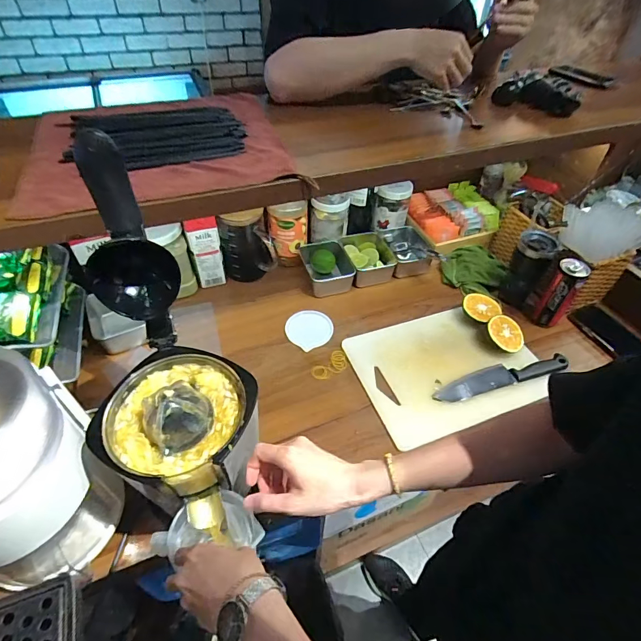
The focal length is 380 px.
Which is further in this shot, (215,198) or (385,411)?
(385,411)

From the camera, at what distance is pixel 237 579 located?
33.5 centimetres

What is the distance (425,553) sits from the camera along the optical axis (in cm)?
122.7

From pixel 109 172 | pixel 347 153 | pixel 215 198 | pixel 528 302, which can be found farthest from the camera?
pixel 528 302

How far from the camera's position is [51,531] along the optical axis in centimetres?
42.3

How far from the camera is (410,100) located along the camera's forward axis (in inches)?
31.43

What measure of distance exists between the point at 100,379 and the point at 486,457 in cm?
67.2

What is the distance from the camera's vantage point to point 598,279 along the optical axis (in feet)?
2.646

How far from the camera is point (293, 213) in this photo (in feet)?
2.776

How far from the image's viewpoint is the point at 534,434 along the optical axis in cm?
38.3

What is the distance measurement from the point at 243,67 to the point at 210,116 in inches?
72.29

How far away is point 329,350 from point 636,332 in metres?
0.653

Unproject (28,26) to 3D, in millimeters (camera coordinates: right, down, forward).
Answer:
(-1261, -1271, 1660)

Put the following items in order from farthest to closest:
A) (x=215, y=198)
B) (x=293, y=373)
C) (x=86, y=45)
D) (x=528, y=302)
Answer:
(x=86, y=45) → (x=528, y=302) → (x=293, y=373) → (x=215, y=198)

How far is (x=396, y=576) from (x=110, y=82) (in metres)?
2.337

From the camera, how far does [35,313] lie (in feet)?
1.871

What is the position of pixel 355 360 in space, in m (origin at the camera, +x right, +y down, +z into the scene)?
(0.070, 0.080, 0.757)

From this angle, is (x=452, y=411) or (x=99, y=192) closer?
(x=99, y=192)

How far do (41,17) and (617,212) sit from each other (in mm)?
2254

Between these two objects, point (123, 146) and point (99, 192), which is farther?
point (123, 146)

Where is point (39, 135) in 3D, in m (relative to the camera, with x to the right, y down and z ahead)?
(-0.454, -0.299, 0.620)

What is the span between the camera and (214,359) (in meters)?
0.489

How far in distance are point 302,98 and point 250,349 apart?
1.665 ft
